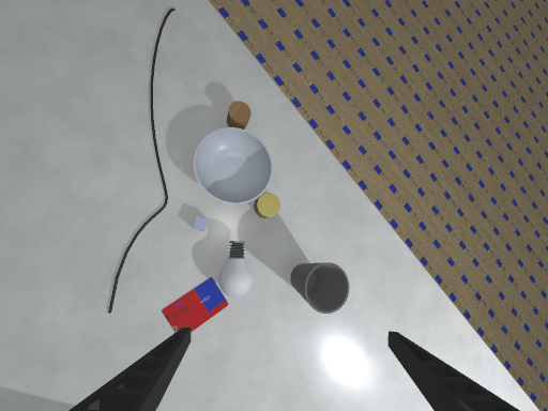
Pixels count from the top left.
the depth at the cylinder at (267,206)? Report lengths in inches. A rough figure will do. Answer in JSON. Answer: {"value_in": 16}
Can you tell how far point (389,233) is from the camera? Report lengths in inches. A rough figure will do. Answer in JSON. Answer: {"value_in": 19}
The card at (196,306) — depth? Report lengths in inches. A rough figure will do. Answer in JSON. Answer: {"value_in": 15}
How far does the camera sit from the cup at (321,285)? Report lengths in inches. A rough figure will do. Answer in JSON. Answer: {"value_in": 16}
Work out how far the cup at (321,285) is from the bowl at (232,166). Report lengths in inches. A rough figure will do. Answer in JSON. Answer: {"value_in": 10}
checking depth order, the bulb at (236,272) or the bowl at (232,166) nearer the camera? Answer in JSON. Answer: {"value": "bulb"}
